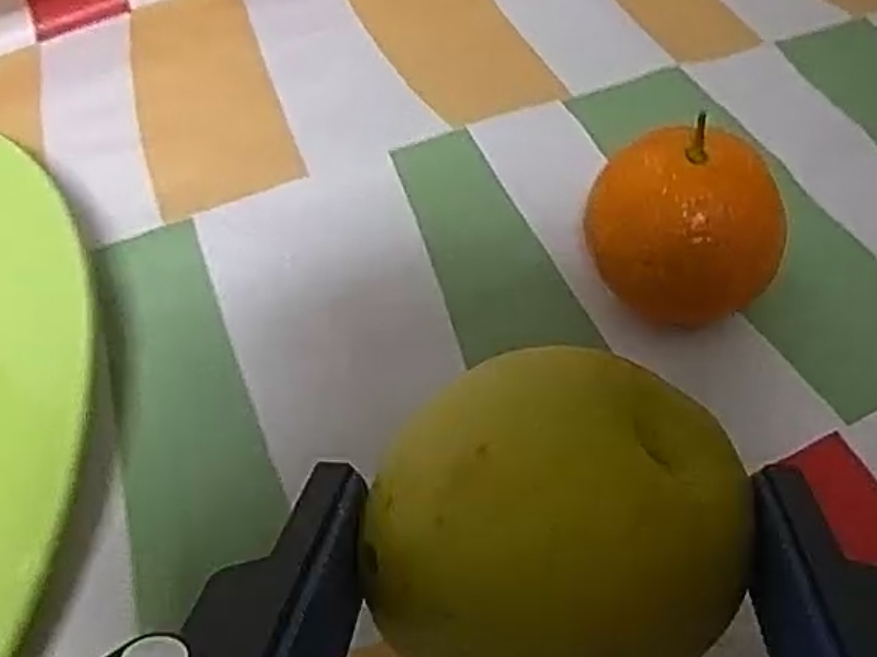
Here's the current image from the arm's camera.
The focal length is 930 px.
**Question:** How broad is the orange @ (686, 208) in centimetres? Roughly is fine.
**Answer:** 4 cm

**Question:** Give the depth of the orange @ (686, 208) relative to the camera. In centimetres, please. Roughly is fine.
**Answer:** 17 cm

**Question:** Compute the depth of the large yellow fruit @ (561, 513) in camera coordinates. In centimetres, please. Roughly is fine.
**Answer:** 10 cm

